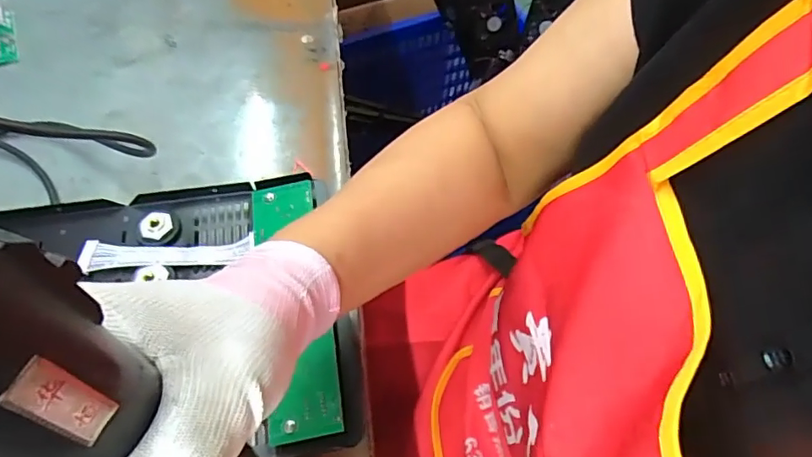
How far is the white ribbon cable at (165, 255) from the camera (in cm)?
37.3
